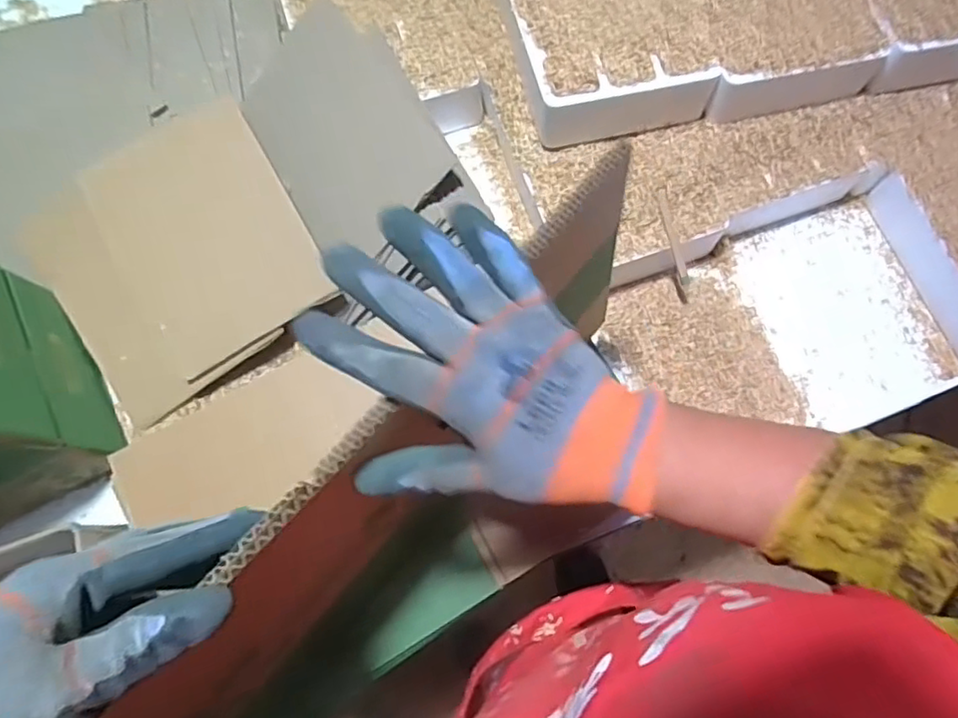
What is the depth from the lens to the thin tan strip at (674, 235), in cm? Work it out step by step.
Opposite edges: (662, 187), (685, 294)
Actual size across the line of sight ≈ 11.2 cm
Size in the image = √((685 − 662)² + (294 − 187)²) = 109 px
Focal length ≈ 600 px
Distance = focal length × actual size / size in the image = 600 × 11.2 / 109 = 61.7 cm
